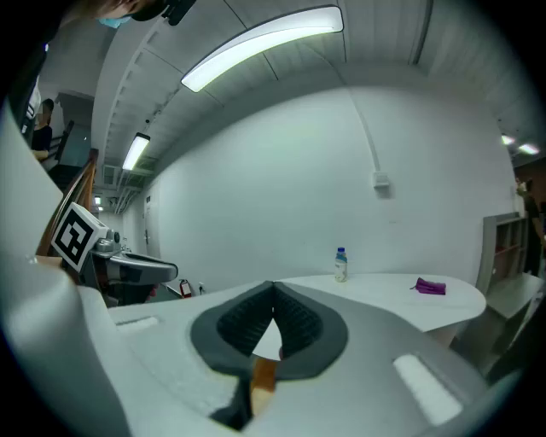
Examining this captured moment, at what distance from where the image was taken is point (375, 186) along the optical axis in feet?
2.273

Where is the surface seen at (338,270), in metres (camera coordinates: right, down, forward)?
(0.374, 0.308, 0.670)

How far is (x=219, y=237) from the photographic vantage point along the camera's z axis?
1.203 metres

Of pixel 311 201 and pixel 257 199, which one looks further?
pixel 257 199

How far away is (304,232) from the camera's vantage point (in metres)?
0.879

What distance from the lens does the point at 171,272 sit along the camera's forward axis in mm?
167

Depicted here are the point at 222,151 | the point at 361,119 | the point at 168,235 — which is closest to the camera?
the point at 361,119

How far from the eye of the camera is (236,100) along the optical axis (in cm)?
122.5

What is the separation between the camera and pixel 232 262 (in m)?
1.131

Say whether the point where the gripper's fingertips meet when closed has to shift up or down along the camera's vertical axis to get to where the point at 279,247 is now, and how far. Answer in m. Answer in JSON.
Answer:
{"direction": "down", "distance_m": 0.173}

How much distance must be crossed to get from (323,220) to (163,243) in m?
2.464

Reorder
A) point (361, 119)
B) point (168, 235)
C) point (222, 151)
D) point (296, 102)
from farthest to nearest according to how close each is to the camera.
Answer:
point (168, 235), point (222, 151), point (296, 102), point (361, 119)

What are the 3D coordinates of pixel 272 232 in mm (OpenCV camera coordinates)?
(-8, 119, 977)

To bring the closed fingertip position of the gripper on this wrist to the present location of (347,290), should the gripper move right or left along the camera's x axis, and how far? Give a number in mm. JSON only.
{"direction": "right", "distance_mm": 392}

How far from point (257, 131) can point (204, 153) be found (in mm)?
763

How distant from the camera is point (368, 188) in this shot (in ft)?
2.342

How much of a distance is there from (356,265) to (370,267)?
99mm

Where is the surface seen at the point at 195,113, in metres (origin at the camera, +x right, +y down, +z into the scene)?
(-1.090, -1.445, 1.351)

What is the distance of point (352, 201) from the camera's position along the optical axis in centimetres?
75.7

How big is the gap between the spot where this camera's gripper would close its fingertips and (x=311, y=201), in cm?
82.3

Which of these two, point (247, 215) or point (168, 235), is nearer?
point (247, 215)

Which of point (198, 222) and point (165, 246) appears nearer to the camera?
point (198, 222)

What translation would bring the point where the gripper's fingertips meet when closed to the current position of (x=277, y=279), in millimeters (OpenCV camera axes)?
(39, 434, 838)

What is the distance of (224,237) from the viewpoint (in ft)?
3.859

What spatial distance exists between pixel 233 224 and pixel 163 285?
2266 millimetres

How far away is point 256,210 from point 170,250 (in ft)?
5.614

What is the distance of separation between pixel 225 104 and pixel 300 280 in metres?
2.099
